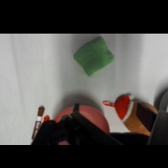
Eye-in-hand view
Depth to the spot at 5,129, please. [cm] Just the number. 35.1
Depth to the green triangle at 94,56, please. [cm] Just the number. 29.0
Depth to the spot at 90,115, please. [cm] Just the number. 35.0
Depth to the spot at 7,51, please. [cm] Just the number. 32.1
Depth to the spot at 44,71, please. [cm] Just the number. 33.2
